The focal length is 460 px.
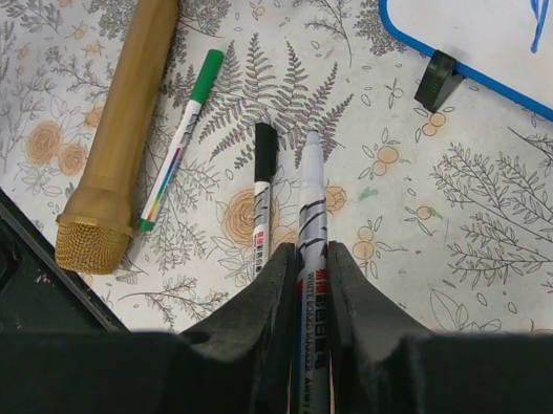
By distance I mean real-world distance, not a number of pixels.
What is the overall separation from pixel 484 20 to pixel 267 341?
22.0cm

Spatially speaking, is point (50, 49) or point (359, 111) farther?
point (50, 49)

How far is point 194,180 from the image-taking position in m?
0.33

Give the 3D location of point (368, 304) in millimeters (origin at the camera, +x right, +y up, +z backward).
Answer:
(19, -20, -93)

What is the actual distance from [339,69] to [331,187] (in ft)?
0.27

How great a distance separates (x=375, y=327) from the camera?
8.0 cm

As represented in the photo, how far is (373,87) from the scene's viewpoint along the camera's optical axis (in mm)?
290

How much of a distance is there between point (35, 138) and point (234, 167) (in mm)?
202

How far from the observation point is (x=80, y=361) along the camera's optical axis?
0.113ft

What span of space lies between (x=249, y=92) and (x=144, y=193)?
0.11m

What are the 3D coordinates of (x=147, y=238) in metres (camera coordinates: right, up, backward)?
(-0.092, -0.022, -0.334)

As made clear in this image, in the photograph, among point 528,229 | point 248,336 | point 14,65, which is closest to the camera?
point 248,336

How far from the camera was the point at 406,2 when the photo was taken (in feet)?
0.83

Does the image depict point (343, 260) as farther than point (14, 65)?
No

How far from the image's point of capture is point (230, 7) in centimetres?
35.4

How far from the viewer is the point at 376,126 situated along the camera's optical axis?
0.28m

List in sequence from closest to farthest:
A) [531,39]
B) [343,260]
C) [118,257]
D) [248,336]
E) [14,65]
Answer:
1. [248,336]
2. [343,260]
3. [531,39]
4. [118,257]
5. [14,65]

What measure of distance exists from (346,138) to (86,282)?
0.718ft

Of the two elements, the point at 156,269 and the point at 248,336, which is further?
the point at 156,269

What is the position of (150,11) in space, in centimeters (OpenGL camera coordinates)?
(-9.5, 14.9, -35.0)

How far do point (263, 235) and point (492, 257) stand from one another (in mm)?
135

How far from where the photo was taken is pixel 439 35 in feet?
0.81

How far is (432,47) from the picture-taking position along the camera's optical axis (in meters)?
0.25
